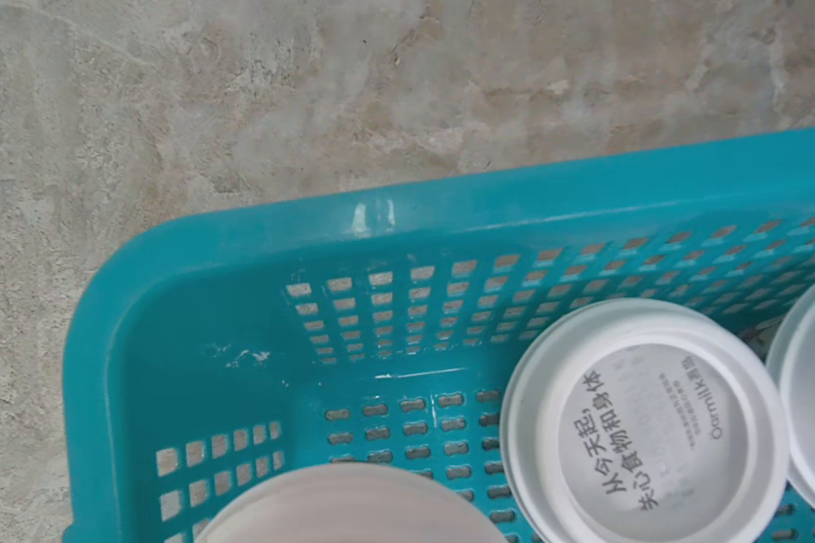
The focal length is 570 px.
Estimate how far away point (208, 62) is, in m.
0.23
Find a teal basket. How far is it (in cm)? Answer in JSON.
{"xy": [320, 329], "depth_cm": 17.5}
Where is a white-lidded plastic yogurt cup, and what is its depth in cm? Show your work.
Location: (646, 442)
Edge pixels: (508, 475), (780, 404)
Span in the image = √((780 - 508)² + (475 - 404)²) = 281 px
Physical span ≈ 7.1 cm
Depth = focal length × physical span / span in the image = 570 × 7.1 / 281 = 14.4 cm
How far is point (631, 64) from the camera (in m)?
0.22
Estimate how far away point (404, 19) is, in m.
0.23
